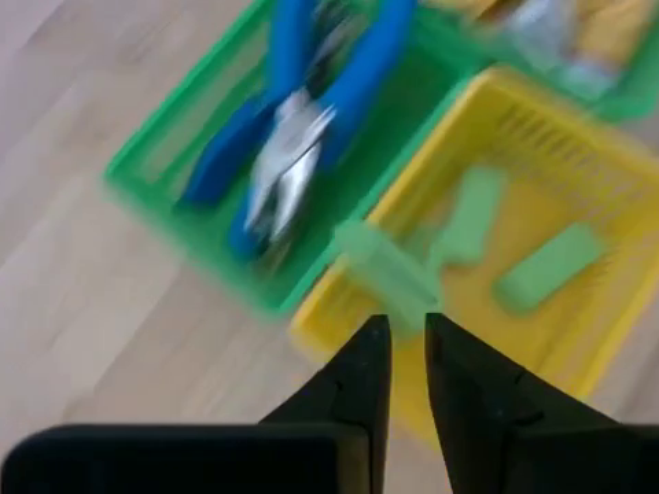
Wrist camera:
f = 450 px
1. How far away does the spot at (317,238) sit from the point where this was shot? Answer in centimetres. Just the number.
25.1
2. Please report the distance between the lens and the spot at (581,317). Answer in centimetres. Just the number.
20.1
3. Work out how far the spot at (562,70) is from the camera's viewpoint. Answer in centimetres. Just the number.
21.7
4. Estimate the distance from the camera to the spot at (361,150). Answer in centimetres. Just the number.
26.2
